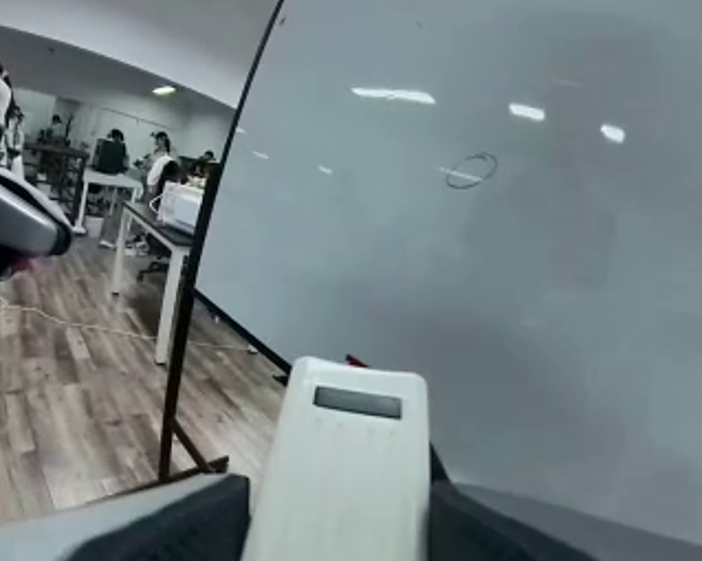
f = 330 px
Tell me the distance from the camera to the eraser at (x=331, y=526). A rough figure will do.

around 8 cm

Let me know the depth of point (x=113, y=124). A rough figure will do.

around 412 cm

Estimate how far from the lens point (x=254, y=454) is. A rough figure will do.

around 152 cm

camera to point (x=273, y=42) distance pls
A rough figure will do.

around 74 cm

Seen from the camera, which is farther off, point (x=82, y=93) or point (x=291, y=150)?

point (x=82, y=93)

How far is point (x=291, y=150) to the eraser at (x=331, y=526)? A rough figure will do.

around 69 cm

